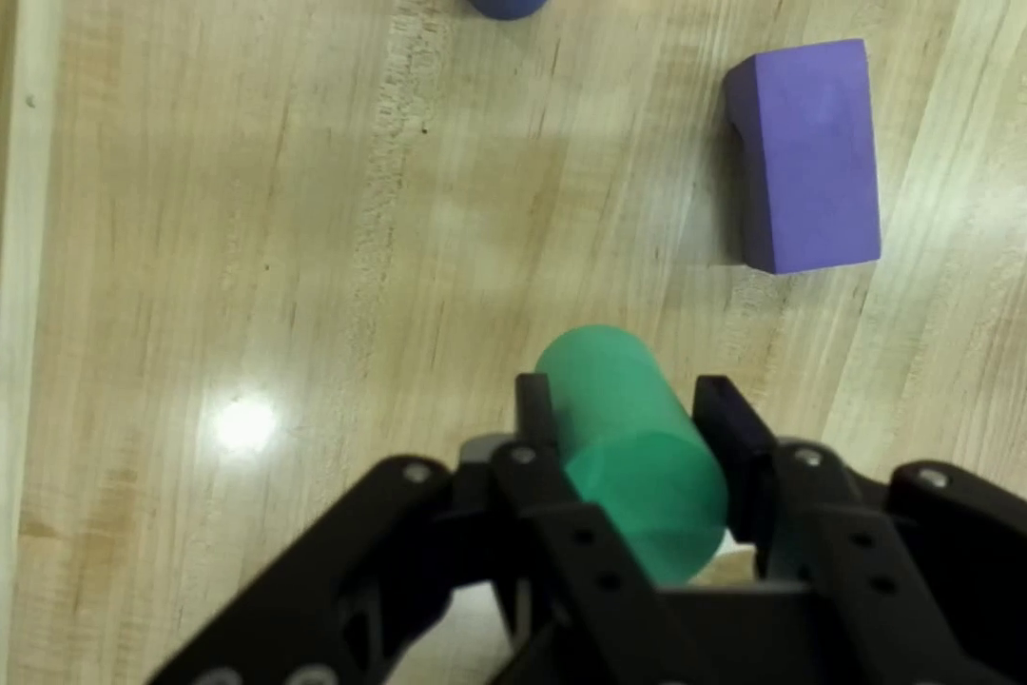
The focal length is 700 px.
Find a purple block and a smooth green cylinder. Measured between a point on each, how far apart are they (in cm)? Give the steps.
Purple block: at (800, 87), depth ~ 23.9 cm
Smooth green cylinder: at (644, 469), depth ~ 13.8 cm
Gap across the image ~ 13.5 cm
Depth gap = 23.9 - 13.8 = 10.1 cm
Straight-line distance = sqrt(gap across the image**2 + depth gap**2) = sqrt(13.5**2 + 10.1**2) = 16.9 cm
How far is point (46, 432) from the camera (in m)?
0.320
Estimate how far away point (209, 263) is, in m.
0.303
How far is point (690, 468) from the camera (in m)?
0.139
